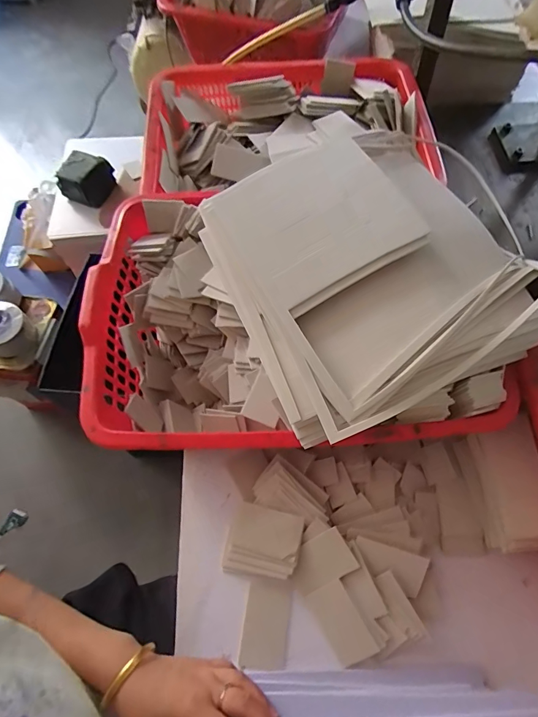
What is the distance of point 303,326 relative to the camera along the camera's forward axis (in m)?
0.382

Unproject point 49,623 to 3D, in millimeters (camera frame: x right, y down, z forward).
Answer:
(-208, 254, 375)

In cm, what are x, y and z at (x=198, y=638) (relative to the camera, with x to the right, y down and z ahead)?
(-8.1, 33.2, 44.8)

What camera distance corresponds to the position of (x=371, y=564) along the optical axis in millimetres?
446

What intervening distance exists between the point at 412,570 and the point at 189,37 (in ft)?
3.484

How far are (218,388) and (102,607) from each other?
323mm

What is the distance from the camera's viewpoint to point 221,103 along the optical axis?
785 mm

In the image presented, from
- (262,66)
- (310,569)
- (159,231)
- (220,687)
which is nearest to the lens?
(220,687)

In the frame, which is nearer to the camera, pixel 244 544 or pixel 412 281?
pixel 412 281

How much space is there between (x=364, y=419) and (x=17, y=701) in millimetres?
298

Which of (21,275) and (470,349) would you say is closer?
(470,349)

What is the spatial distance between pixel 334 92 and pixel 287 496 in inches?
28.84

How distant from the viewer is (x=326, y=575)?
1.475 ft

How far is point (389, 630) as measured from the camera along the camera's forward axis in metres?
0.422

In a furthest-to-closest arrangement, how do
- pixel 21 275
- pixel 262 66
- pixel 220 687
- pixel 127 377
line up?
1. pixel 21 275
2. pixel 262 66
3. pixel 127 377
4. pixel 220 687

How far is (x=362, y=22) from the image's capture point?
111.0cm

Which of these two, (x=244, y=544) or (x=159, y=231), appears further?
(x=159, y=231)

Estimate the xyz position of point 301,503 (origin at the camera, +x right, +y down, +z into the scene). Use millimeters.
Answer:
(43, 184, 482)

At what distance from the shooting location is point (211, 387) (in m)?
0.522

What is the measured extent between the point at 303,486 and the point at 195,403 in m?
0.186

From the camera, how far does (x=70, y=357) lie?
83.9cm

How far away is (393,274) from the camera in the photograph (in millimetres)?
377

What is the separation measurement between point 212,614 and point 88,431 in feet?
0.878
